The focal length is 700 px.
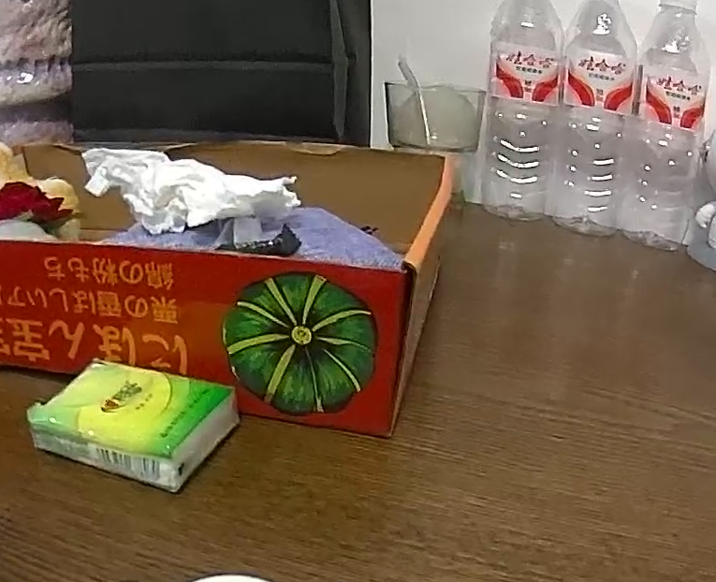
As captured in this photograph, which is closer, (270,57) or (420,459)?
(420,459)

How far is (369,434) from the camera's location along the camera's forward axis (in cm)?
27.0

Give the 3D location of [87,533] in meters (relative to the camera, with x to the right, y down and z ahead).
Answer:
(-0.088, 0.078, 0.205)

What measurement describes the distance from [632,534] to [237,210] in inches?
8.69

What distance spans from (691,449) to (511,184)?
359 mm

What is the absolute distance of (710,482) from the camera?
258 millimetres

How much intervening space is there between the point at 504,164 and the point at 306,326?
0.392 meters

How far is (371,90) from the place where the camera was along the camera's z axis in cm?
64.6

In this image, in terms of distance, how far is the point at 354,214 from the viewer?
1.545 ft

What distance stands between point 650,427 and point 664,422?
1.1 centimetres

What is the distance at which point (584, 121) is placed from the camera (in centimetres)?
55.1

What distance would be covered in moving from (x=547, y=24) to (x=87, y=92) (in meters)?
0.407

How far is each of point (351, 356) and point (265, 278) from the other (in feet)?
0.138

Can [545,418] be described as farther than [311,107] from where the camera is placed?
No

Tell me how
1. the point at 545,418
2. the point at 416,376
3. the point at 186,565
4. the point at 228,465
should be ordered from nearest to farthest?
the point at 186,565 → the point at 228,465 → the point at 545,418 → the point at 416,376

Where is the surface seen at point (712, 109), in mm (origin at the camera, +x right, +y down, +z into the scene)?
(321, -175, 557)

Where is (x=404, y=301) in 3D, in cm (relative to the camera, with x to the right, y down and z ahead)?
(1.6, 0.4, 24.6)

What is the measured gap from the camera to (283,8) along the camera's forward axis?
1.719ft

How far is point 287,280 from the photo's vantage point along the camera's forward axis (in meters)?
0.248

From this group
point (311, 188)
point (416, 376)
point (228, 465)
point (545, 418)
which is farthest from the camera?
point (311, 188)

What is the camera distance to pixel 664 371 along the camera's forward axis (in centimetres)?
35.0

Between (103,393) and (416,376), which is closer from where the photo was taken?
(103,393)

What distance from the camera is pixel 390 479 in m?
0.245
